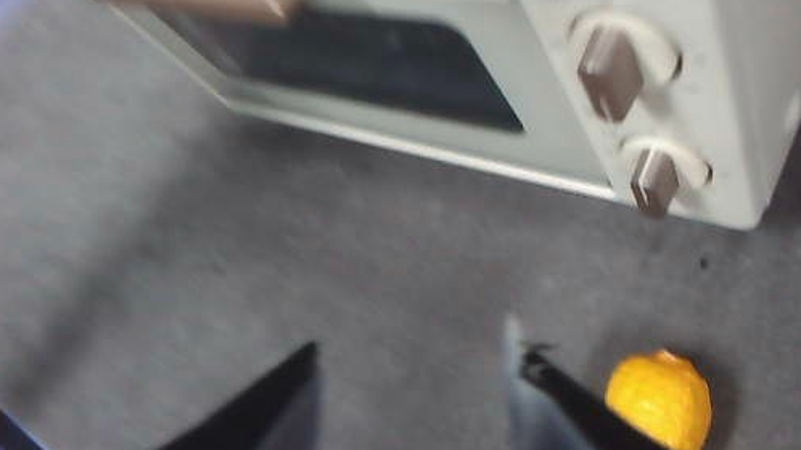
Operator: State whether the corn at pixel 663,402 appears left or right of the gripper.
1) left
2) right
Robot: 2
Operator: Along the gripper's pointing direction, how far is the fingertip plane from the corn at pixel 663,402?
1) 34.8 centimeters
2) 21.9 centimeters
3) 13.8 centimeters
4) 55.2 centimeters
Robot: 3
